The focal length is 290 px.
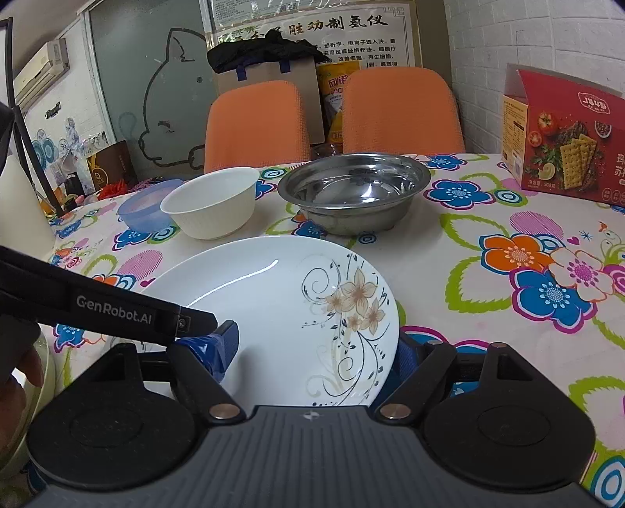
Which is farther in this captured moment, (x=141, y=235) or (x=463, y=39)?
(x=463, y=39)

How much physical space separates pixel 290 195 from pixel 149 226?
0.191 metres

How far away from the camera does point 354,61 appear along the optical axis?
3.456 feet

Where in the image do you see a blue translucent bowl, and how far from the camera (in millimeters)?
(143, 211), 299 millimeters

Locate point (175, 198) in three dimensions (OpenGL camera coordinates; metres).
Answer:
(-0.162, 0.068, -0.310)

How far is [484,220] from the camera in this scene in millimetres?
250

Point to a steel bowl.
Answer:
(352, 192)

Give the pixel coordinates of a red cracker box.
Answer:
[566, 137]

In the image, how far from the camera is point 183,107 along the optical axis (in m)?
1.301

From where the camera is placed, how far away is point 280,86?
77.1 centimetres

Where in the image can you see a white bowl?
(211, 203)

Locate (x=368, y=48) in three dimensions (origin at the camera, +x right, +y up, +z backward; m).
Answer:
(0.236, 0.898, -1.011)

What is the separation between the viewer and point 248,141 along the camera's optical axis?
84.7cm

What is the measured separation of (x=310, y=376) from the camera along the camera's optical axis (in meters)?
0.136

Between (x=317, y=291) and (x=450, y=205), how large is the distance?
0.637ft

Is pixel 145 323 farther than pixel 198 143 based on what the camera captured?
No

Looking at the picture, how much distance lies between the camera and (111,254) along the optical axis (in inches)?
12.41

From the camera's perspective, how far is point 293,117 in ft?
2.562

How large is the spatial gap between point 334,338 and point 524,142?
319mm

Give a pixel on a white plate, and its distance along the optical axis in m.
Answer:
(265, 297), 0.184 m

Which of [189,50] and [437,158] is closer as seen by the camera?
[437,158]

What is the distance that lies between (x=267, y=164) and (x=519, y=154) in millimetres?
709
